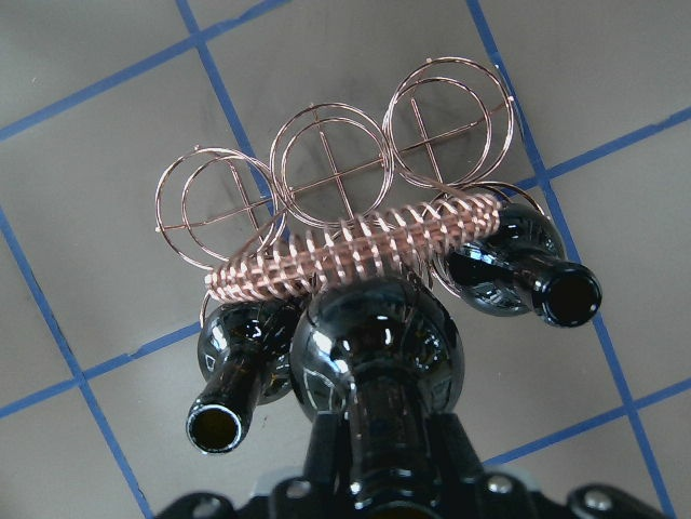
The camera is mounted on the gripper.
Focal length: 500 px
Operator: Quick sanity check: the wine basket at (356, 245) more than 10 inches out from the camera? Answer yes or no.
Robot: no
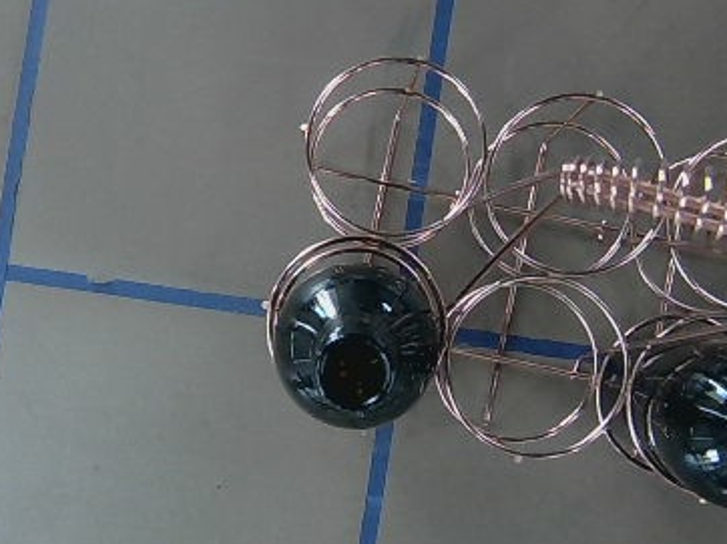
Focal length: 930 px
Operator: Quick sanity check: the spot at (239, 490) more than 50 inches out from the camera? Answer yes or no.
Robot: no
